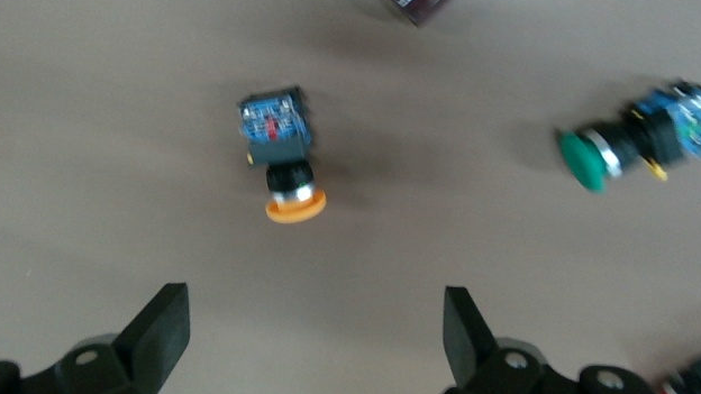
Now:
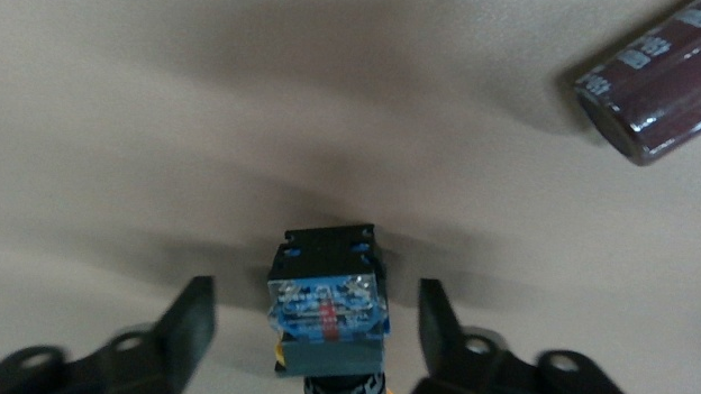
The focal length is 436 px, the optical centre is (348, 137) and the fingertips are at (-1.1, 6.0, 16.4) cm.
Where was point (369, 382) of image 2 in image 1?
[300, 165]
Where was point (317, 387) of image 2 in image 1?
[271, 172]
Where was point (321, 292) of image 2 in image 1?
[265, 112]
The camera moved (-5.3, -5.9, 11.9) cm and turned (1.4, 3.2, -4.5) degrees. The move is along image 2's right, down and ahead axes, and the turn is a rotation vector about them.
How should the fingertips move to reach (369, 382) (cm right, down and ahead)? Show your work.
Same point in image 1: (300, 165)
Lens distortion: small
Without the rotation = (300, 165) rotated by (-1.4, -3.2, 4.5) degrees = (273, 171)
Disparity in y = 171 - 382 = -211 px
Pixels from centre = 171 - 137 = 34 px
Depth = (focal length * move down - pixels from centre * move ahead) / disparity = (436 * (-5.9) - 34 * 11.9) / (-211) = (-2572.4 - 404.6) / (-211) = -2977 / (-211) = 14.1 cm
Right of the camera = (x - centre x) * depth / focal length = (369 - 348) * 14.1 / 436 = 0.7 cm
Down from the camera = (y - centre y) * depth / focal length = (382 - 137) * 14.1 / 436 = 7.9 cm
From the fingertips = (right, down, depth) - fingertips = (0.7, 7.9, 14.1) - (-1.1, 6.0, 16.4) = (1.8, 1.9, -2.3) cm
Is that point where the fingertips would close? maybe
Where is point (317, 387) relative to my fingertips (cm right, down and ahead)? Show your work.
Same point in image 1: (271, 172)
Lens distortion: small
Without the rotation = (271, 172) rotated by (-1.4, -3.2, 4.5) degrees = (242, 176)
Disparity in y = 176 - 387 = -211 px
Pixels from centre = 176 - 137 = 39 px
Depth = (focal length * move down - pixels from centre * move ahead) / disparity = (436 * (-5.9) - 39 * 11.9) / (-211) = (-2572.4 - 464.1) / (-211) = -3036.5 / (-211) = 14.4 cm
Right of the camera: about -1.1 cm
Down from the camera: about 8.4 cm
From the fingertips = (right, down, depth) - fingertips = (-1.1, 8.4, 14.4) - (-1.1, 6.0, 16.4) = (0.0, 2.4, -2.0) cm
Is that point where the fingertips would close? no
